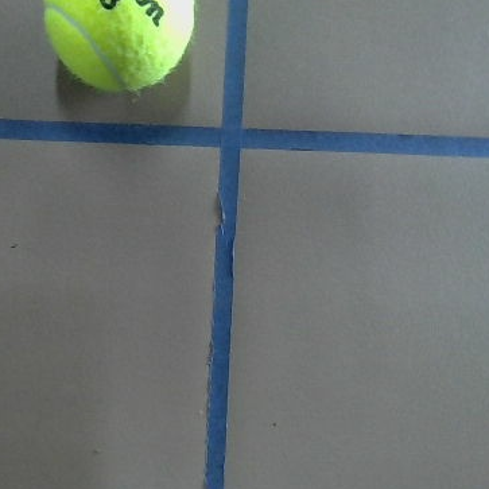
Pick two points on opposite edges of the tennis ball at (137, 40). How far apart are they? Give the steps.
Actual size ≈ 6.1 cm
Edges: (50, 40), (187, 40)
Size in pixels = 187 - 50 = 137 px
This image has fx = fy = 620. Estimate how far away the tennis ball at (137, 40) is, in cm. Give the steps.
Depth = focal length * actual size / size in pixels = 620 * 6.1 / 137 = 27.6 cm
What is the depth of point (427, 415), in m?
0.325
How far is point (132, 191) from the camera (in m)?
0.322
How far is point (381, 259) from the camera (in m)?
0.322
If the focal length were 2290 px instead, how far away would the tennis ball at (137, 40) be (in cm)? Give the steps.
Depth = focal length * actual size / size in pixels = 2290 * 6.1 / 137 = 102.0 cm
